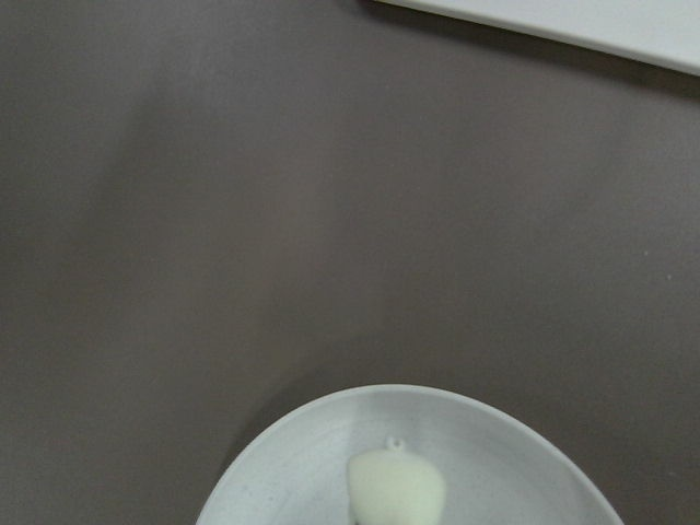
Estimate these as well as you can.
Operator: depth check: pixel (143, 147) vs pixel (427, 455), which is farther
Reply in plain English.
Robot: Pixel (143, 147) lies farther out.
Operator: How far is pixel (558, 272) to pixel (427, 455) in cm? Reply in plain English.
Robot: Estimated: 10.7 centimetres.
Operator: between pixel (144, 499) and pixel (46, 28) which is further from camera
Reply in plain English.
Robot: Pixel (46, 28), I'd say.
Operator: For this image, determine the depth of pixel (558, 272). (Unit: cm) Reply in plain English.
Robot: Around 24.6 centimetres.
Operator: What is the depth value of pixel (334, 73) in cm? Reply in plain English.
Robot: Roughly 31.2 centimetres.
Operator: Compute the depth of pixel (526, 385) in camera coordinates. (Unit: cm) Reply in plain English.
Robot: Looks like 23.6 centimetres.
